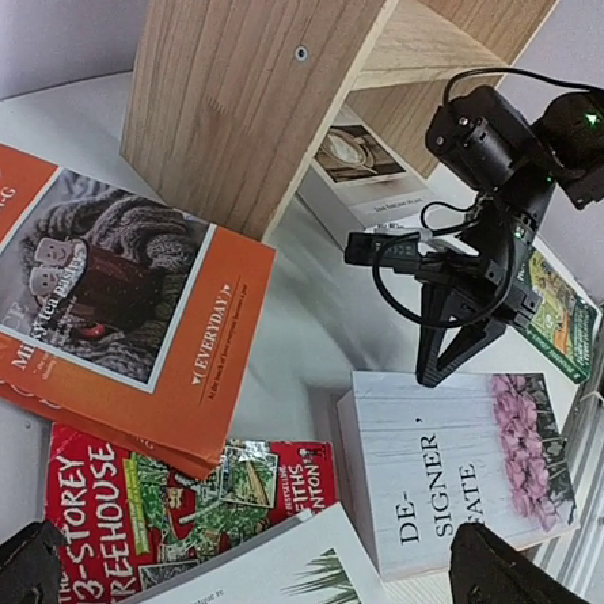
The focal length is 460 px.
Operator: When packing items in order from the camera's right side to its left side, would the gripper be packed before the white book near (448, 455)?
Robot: no
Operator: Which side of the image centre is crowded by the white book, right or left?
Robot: right
